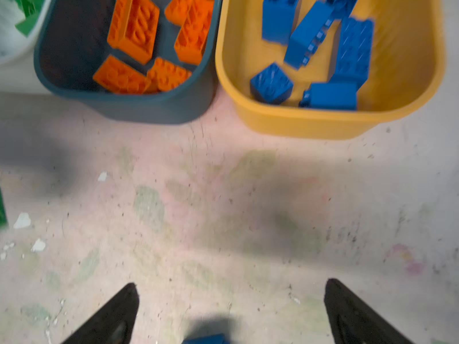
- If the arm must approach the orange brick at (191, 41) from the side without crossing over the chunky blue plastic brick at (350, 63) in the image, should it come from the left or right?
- Left.
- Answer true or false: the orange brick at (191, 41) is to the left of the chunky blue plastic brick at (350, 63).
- True.
